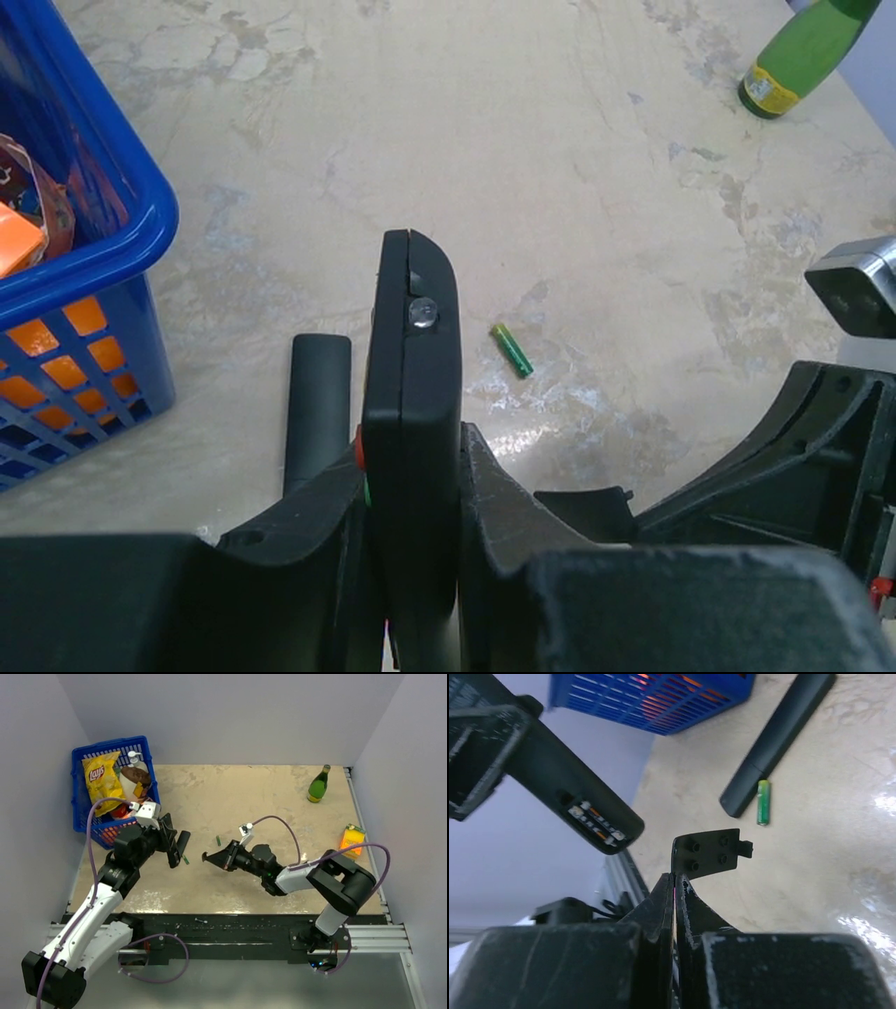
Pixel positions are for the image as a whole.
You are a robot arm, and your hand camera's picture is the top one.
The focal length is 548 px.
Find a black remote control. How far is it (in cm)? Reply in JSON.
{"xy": [320, 407], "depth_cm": 33.6}
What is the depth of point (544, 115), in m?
0.51
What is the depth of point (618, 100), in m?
0.55
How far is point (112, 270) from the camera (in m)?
0.14
